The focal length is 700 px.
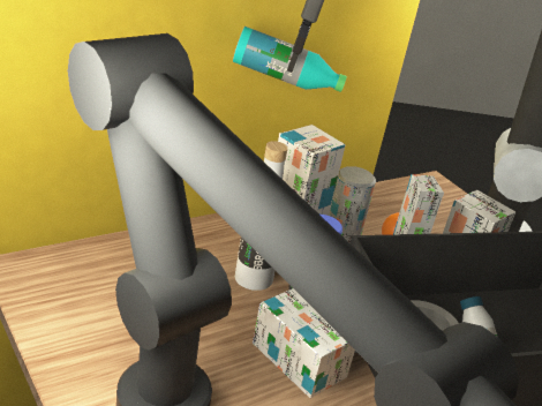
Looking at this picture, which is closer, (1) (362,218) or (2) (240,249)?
(2) (240,249)

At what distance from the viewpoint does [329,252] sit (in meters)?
0.600

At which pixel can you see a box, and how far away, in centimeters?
[301,343], 86.9 centimeters

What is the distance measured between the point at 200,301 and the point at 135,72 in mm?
238

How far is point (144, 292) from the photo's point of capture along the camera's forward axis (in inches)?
27.48

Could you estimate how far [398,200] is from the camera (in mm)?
1359

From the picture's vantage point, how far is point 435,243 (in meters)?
1.048

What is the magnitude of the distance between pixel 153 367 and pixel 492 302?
1.975 feet

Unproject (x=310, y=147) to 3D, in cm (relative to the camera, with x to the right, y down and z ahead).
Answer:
(5.8, -8.1, 101.0)

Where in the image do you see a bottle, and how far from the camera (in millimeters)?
[279, 59], 1211 millimeters

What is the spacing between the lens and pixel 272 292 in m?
1.057

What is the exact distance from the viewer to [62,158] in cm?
123.1

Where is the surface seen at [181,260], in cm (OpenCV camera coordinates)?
(-9.2, 5.9, 71.7)

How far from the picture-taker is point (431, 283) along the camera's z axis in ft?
3.589

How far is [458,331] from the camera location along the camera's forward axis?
59.3 cm

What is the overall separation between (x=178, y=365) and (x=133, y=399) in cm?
8.1

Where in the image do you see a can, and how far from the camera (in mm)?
(352,200), 1147 mm

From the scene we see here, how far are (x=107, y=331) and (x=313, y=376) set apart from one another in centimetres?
28.3
